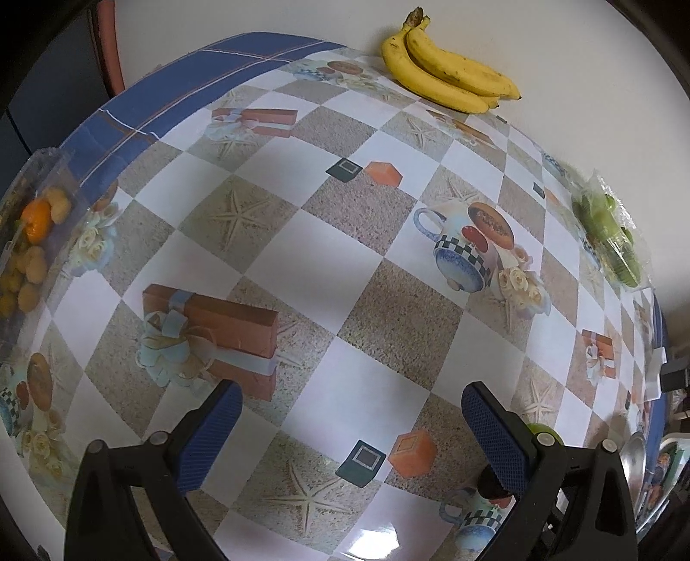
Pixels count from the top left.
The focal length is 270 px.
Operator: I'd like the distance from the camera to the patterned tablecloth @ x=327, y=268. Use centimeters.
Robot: around 16.4 cm
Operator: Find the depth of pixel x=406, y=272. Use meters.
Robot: around 0.173 m
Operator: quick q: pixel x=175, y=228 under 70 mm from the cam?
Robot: no
